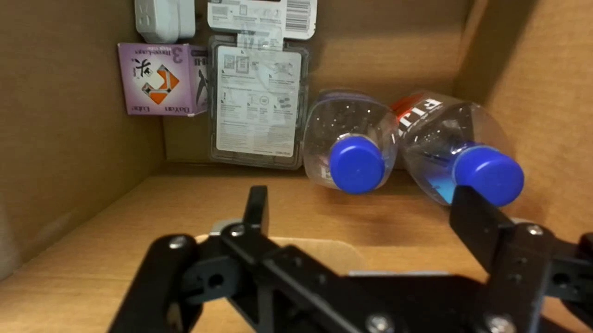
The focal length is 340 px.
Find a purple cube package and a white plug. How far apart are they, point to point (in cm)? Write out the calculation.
Purple cube package: pixel (155, 79), depth ~ 29.3 cm
White plug: pixel (160, 19), depth ~ 28.3 cm
Difference in the image plane ~ 4.8 cm
Depth difference = 29.3 - 28.3 = 1.0 cm
Total distance = sqrt(difference in the image plane**2 + depth difference**2) = sqrt(4.8**2 + 1.0**2) = 4.9 cm
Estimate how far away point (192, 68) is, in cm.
29.7
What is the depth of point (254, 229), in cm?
12.0
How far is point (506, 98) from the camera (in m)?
0.246
